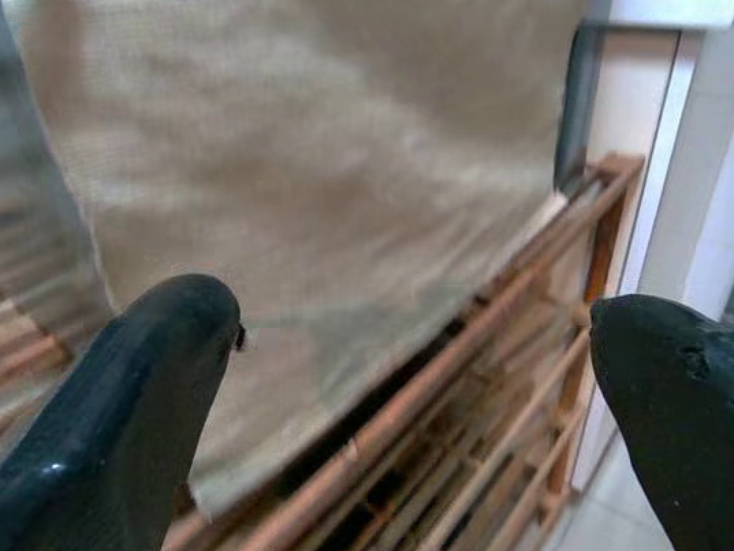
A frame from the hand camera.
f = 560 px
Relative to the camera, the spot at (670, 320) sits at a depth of 8.0 cm.
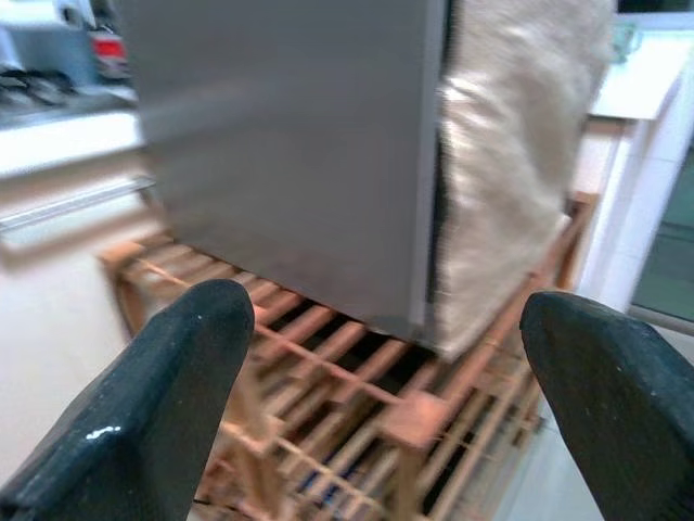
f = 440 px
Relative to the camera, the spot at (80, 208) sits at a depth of 58.9 cm.
